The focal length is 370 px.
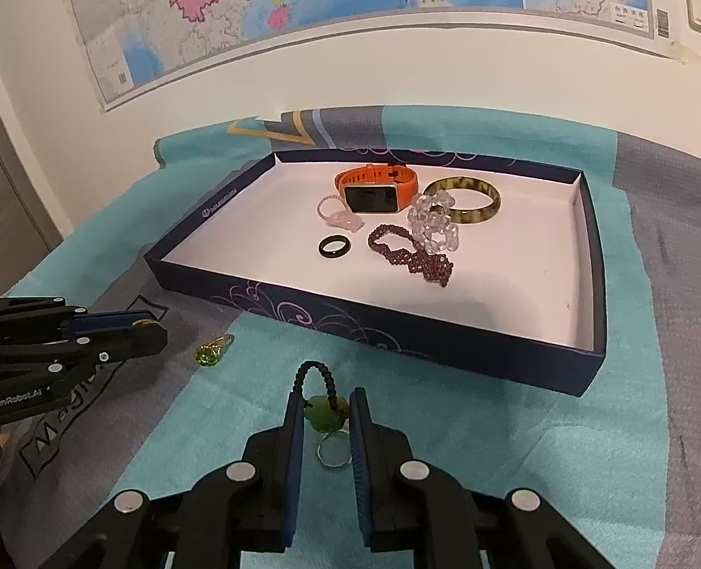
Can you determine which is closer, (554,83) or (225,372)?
(225,372)

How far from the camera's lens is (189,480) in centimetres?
14.2

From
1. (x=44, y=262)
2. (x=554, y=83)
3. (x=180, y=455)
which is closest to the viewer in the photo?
(x=180, y=455)

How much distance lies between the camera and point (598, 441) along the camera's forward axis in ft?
0.400

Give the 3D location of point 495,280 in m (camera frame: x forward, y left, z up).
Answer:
(0.207, -0.088, 0.004)

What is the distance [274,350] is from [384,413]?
2.90 inches

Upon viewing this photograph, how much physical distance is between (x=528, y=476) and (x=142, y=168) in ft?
2.707

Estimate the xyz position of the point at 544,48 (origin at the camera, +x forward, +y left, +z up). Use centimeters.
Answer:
(26.1, -19.0, 23.1)

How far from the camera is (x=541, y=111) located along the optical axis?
305 millimetres

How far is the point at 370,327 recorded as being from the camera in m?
0.176

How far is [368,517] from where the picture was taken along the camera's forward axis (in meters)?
0.067

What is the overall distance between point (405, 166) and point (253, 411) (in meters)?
0.237

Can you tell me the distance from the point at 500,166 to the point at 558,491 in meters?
0.241

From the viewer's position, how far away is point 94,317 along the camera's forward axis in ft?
0.560

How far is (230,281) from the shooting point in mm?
206

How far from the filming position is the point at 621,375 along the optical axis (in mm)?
142

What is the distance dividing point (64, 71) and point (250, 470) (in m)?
0.990

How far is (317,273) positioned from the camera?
23.9 centimetres

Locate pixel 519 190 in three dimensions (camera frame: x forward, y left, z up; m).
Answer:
(0.270, -0.139, 0.079)

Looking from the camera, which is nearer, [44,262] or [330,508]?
[330,508]

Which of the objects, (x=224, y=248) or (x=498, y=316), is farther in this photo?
(x=224, y=248)

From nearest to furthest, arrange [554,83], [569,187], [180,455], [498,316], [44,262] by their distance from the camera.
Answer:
[180,455] → [498,316] → [569,187] → [554,83] → [44,262]

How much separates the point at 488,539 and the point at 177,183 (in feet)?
1.708
